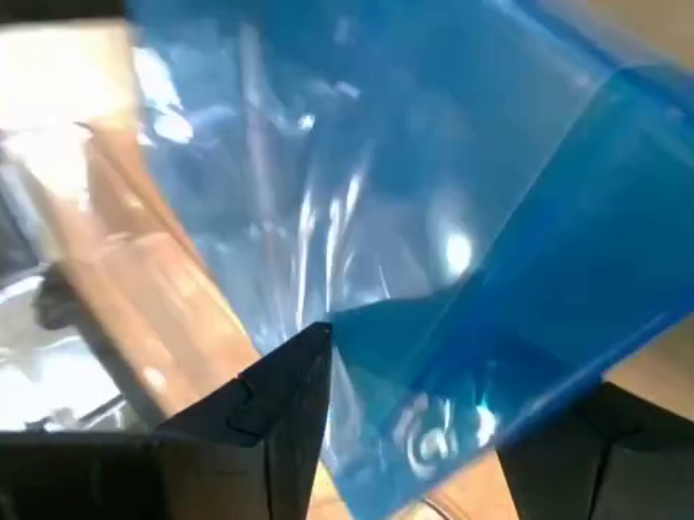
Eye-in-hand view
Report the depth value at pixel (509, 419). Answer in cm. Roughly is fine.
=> Pixel (509, 419) sits about 8 cm away.
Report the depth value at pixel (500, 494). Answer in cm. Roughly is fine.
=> Pixel (500, 494) sits about 15 cm away.
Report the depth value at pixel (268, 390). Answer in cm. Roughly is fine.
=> Pixel (268, 390) sits about 7 cm away.
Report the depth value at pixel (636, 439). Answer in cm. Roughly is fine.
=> Pixel (636, 439) sits about 6 cm away.
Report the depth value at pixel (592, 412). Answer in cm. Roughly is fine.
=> Pixel (592, 412) sits about 6 cm away.
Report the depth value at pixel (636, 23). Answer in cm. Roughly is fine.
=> Pixel (636, 23) sits about 8 cm away.
